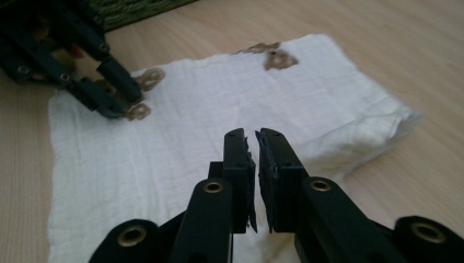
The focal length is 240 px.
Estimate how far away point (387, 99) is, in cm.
20.3
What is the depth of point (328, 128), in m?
0.191
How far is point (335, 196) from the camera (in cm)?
6.3
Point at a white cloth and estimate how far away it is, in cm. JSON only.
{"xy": [132, 164], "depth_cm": 18.2}
